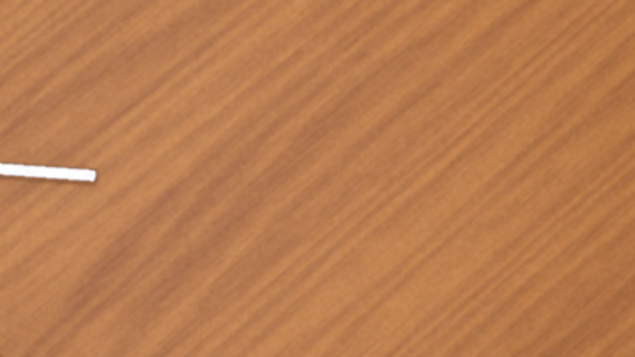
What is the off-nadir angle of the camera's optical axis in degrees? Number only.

9

